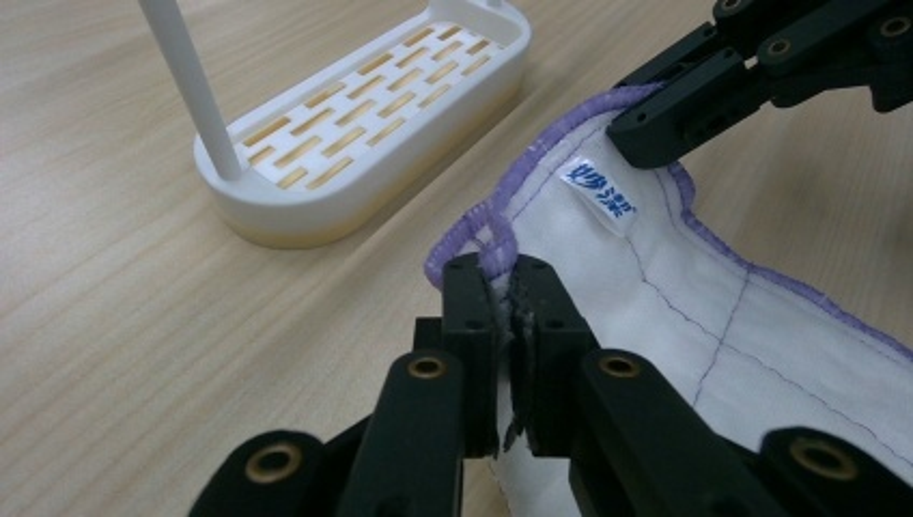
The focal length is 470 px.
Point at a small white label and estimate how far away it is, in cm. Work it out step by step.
Position in the image: (591, 182)
Edges: (569, 163), (630, 224)
Span in the image = sqrt((630 - 569)^2 + (224 - 163)^2) = 86 px
True span ≈ 2.5 cm
Distance = focal length * true span / span in the image = 470 * 2.5 / 86 = 13.7 cm
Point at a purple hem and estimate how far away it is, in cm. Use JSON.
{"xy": [483, 216], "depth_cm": 11.9}
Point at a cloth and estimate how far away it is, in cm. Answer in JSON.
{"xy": [771, 360], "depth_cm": 14.8}
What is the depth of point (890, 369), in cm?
14.5
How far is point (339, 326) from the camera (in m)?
0.152
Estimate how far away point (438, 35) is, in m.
0.233
